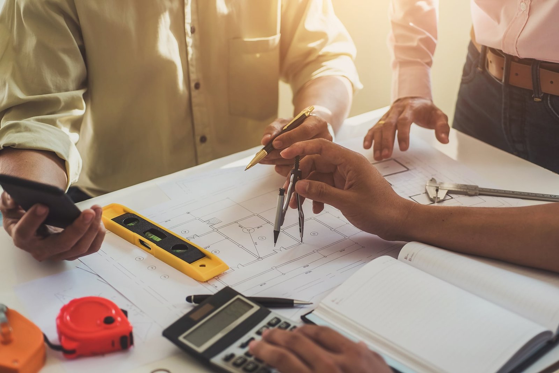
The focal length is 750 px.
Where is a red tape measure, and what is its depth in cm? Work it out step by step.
Position in the image: (92, 328)
Opposite edges: (44, 339), (131, 327)
Apparent size = sqrt((131 - 44)**2 + (339 - 327)**2) = 88 px
Real size ~ 9.2 cm
Distance from the camera = focal length * real size / apparent size = 750 * 9.2 / 88 = 78.4 cm
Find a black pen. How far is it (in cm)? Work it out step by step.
Position in the image: (256, 300)
Opposite edges: (186, 297), (311, 303)
Apparent size = sqrt((311 - 186)**2 + (303 - 297)**2) = 125 px
Real size ~ 14.2 cm
Distance from the camera = focal length * real size / apparent size = 750 * 14.2 / 125 = 85.2 cm
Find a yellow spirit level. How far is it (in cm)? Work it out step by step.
Position in the image: (162, 243)
Opposite edges: (103, 211), (222, 272)
Apparent size = sqrt((222 - 103)**2 + (272 - 211)**2) = 134 px
Real size ~ 16.7 cm
Distance from the camera = focal length * real size / apparent size = 750 * 16.7 / 134 = 93.5 cm
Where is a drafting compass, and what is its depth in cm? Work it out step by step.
Position in the image: (286, 200)
Opposite edges: (275, 245), (297, 155)
Apparent size = sqrt((297 - 275)**2 + (245 - 155)**2) = 93 px
Real size ~ 12.0 cm
Distance from the camera = focal length * real size / apparent size = 750 * 12.0 / 93 = 96.8 cm
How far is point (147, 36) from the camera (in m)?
1.184
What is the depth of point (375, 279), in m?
0.865
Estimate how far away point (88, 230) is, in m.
0.889
